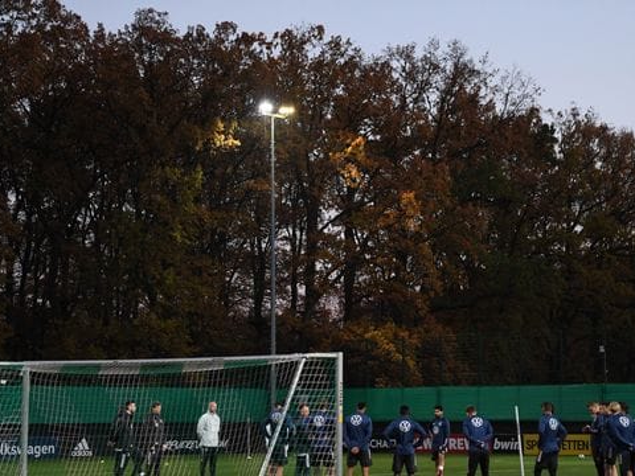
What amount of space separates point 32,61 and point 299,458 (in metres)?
27.6

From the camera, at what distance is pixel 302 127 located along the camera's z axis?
52383 mm

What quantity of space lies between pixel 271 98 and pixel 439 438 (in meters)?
26.2

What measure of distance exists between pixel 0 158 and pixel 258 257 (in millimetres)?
11914

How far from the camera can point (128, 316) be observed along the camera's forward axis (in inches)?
1984

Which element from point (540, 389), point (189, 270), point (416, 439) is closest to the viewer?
point (416, 439)

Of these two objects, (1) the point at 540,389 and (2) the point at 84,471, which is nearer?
(2) the point at 84,471

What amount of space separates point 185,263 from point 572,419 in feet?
54.6

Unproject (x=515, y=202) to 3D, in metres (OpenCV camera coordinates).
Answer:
(9.58, -1.70, 60.97)

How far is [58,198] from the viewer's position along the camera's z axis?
5148cm

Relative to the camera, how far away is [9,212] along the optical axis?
51.8m

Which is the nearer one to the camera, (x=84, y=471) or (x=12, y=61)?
(x=84, y=471)

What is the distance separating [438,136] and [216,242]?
11555mm

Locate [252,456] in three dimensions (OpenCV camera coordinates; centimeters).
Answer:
(-175, 586, 3380)

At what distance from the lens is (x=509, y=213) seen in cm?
6176

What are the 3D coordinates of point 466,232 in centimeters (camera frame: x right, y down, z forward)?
(655, -26, 5541)

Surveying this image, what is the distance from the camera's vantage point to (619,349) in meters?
53.7

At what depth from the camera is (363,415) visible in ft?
86.2

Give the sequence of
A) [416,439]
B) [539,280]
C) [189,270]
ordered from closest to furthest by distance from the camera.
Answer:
[416,439] < [189,270] < [539,280]

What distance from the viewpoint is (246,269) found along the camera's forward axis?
55.9 meters

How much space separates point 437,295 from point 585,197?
1129 centimetres

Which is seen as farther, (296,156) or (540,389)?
(296,156)

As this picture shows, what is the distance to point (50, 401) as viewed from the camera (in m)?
36.9
